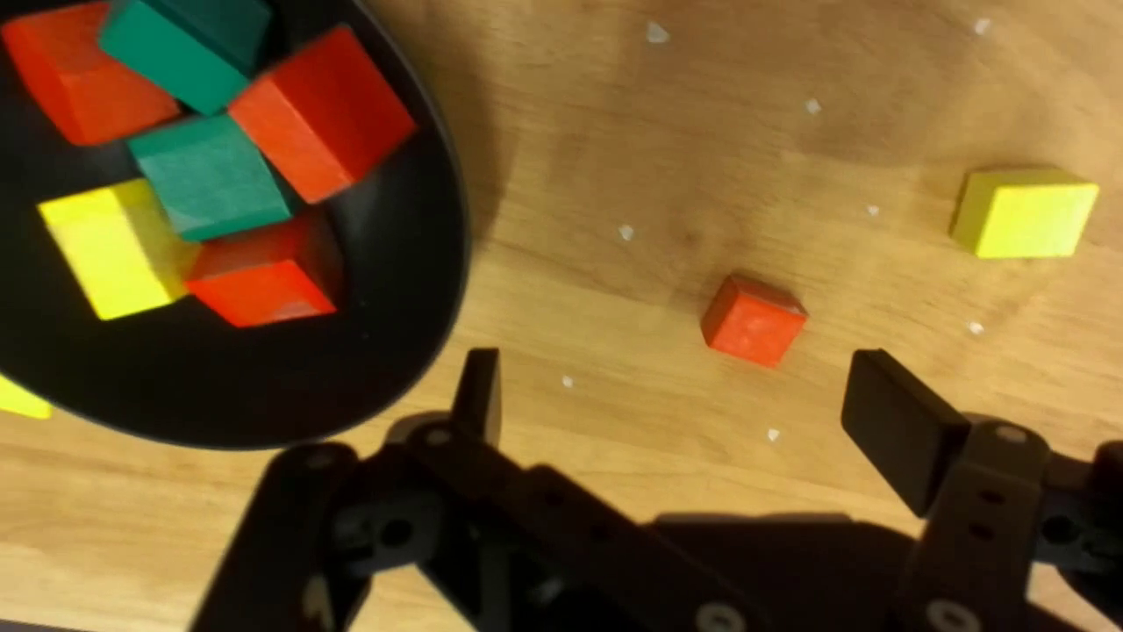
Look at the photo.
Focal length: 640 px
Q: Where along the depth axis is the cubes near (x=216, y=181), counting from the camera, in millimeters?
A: 208 mm
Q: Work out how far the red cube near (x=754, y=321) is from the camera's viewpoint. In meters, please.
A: 0.258 m
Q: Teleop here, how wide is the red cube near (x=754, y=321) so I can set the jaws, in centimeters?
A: 3.7 cm
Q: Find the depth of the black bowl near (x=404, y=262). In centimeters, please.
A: 23.6 cm
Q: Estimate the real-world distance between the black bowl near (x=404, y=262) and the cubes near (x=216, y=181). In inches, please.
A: 2.6 in
